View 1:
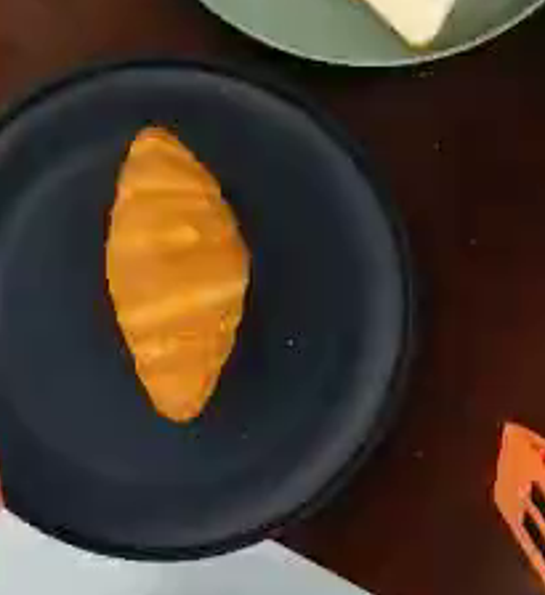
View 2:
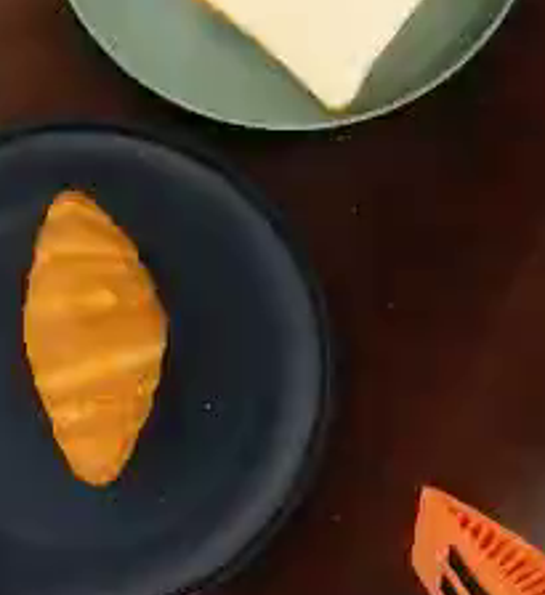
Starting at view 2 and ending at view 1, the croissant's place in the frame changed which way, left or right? right
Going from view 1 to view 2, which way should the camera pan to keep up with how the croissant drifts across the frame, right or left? left
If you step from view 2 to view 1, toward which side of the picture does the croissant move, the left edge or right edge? right edge
